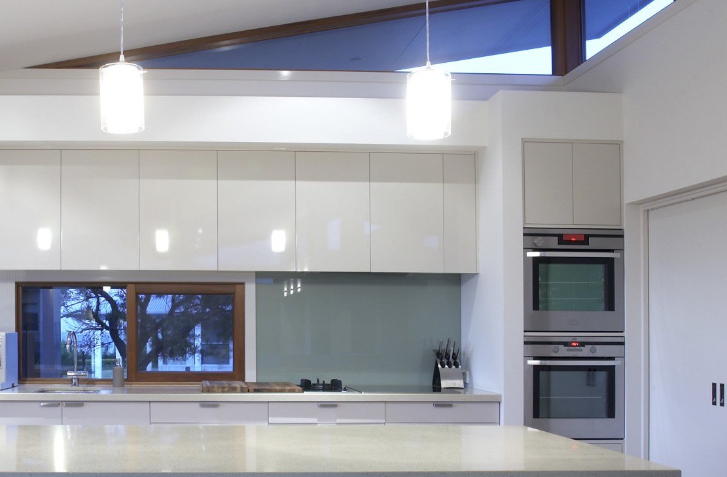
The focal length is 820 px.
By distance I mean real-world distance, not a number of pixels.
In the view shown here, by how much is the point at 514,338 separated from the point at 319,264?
1130 millimetres

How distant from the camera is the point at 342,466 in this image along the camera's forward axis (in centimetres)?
197

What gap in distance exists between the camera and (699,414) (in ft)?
13.6

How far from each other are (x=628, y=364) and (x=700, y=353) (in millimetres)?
467

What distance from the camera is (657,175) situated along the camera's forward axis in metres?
4.40

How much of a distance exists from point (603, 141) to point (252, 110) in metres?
1.87

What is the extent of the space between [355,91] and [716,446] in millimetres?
2713

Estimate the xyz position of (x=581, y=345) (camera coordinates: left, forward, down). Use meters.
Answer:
(-1.12, 4.62, 0.59)

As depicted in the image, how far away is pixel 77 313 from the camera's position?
4.75m

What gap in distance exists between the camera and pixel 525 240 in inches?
183

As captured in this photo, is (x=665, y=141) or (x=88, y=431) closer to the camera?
(x=88, y=431)

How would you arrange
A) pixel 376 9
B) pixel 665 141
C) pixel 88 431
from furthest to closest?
pixel 376 9 > pixel 665 141 > pixel 88 431

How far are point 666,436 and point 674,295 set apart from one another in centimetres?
71

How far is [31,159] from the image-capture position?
4402mm

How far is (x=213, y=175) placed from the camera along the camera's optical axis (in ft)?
15.3

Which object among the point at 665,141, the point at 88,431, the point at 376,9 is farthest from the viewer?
the point at 376,9

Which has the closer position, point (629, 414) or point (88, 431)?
point (88, 431)

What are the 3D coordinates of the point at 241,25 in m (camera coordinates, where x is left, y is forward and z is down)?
(0.75, 4.91, -1.24)

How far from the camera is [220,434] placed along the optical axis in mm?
2530

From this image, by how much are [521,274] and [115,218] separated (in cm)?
224

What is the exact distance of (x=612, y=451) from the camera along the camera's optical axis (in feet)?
7.72

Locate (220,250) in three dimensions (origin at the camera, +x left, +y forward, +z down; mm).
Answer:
(826, 4621, 74)
